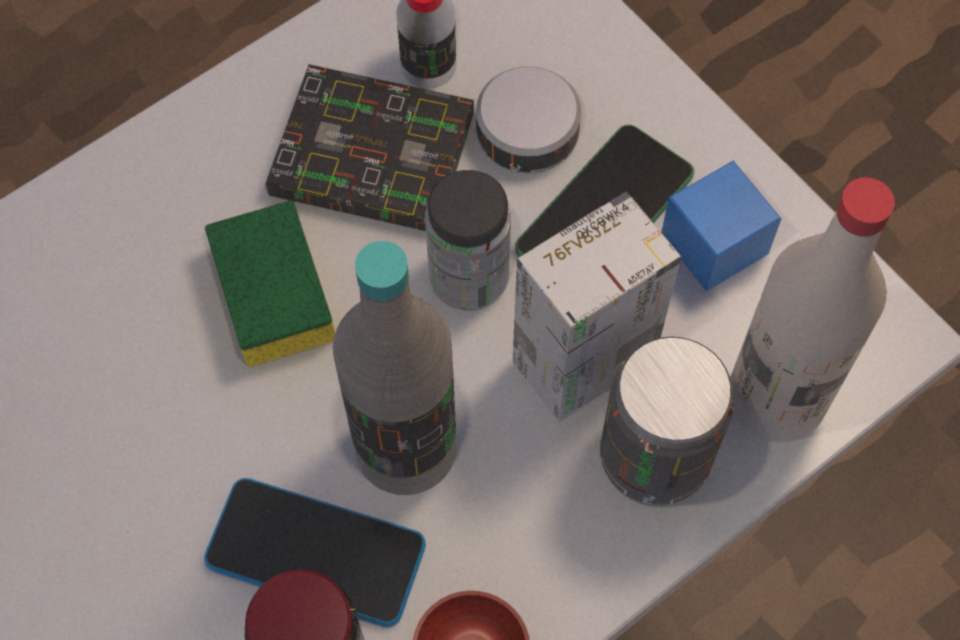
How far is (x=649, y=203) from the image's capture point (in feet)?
3.986

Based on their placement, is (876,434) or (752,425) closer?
(752,425)

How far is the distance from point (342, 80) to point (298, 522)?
0.373 m

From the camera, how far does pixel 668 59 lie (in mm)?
1283

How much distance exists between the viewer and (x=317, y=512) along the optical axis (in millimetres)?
1107

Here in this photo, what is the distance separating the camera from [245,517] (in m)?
1.106

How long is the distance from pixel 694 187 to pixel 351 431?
0.326 m

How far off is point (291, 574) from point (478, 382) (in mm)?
250

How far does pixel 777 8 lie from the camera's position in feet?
6.790

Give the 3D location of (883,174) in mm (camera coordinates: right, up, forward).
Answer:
(520, 188, 1960)

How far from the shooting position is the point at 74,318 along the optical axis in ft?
3.880

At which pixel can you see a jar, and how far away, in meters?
[665, 420], 1.008 meters

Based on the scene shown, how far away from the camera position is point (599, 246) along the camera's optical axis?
1.013 metres

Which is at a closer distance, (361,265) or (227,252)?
(361,265)

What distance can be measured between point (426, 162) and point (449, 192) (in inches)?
5.02

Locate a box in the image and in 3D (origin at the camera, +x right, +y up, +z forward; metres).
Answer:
[590,302], at (0.072, 0.011, 0.996)

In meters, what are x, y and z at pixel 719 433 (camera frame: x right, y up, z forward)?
(0.161, -0.076, 1.023)

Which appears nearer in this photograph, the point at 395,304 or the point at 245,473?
the point at 395,304

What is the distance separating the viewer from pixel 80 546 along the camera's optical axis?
110.6cm
